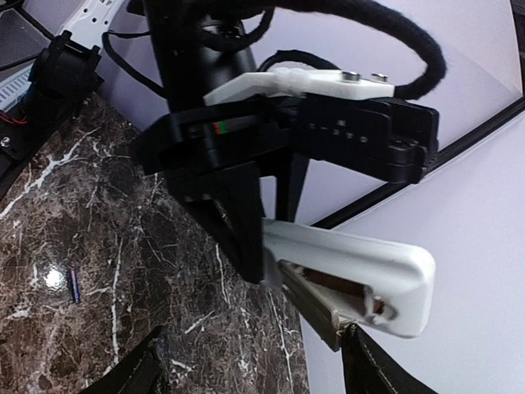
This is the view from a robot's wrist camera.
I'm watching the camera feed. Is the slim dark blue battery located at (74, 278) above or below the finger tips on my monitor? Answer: above
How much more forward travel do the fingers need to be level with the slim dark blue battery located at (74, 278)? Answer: 15.3 cm
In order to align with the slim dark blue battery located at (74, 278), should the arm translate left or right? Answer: left
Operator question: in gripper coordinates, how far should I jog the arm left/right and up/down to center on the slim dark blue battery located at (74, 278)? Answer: left 22.3 cm / down 12.6 cm
